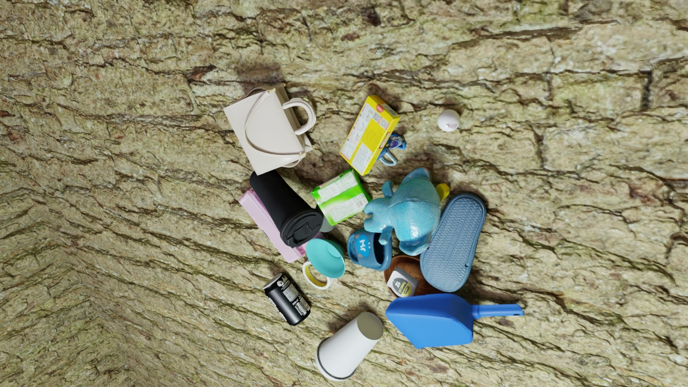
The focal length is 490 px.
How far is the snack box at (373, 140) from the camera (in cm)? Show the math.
Edge pixels: (385, 103), (350, 165)
Physical size across the line of sight ~ 14.5 cm
Apparent size = sqrt((385 - 350)**2 + (165 - 103)**2) = 71 px
Depth = focal length * physical size / apparent size = 490 * 14.5 / 71 = 100.1 cm
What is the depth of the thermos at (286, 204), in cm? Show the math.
Edge pixels: (253, 171), (297, 246)
Physical size across the line of sight ~ 20.7 cm
Apparent size = sqrt((297 - 253)**2 + (246 - 171)**2) = 87 px
Depth = focal length * physical size / apparent size = 490 * 20.7 / 87 = 116.6 cm
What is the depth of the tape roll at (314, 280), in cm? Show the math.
Edge pixels: (302, 266), (330, 286)
Physical size across the line of sight ~ 9.6 cm
Apparent size = sqrt((330 - 302)**2 + (286 - 266)**2) = 34 px
Depth = focal length * physical size / apparent size = 490 * 9.6 / 34 = 138.4 cm
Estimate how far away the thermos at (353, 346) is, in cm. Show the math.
Edge pixels: (372, 313), (323, 376)
Physical size across the line of sight ~ 21.9 cm
Apparent size = sqrt((372 - 323)**2 + (376 - 313)**2) = 80 px
Depth = focal length * physical size / apparent size = 490 * 21.9 / 80 = 134.1 cm
